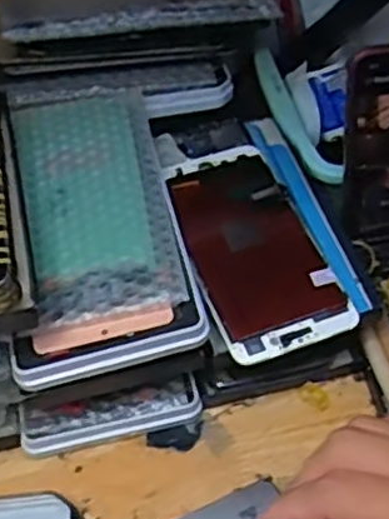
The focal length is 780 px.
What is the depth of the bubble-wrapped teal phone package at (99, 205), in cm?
44.2
